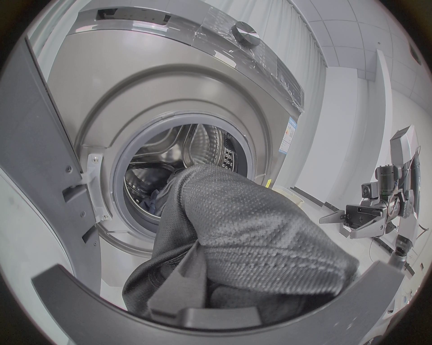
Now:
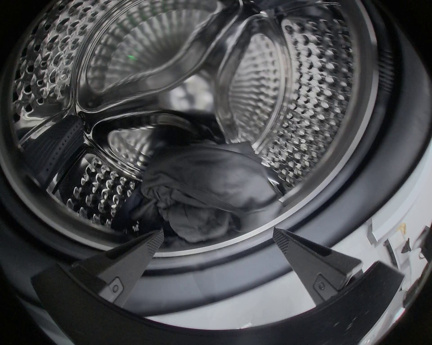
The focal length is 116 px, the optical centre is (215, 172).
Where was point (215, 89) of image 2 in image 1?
[181, 151]
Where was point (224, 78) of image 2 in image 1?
[186, 146]
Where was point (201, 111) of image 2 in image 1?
[175, 161]
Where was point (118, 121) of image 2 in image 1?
[133, 164]
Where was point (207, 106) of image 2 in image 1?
[178, 158]
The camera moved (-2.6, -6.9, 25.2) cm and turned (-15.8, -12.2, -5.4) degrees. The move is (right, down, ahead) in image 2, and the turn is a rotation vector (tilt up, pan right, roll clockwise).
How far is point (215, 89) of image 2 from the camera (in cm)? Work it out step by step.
Same point in image 1: (181, 151)
Lens distortion: too large to triangulate
Depth ≈ 17.6 cm
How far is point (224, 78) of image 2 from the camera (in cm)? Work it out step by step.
Same point in image 1: (186, 146)
Lens distortion: too large to triangulate
Depth ≈ 16.7 cm
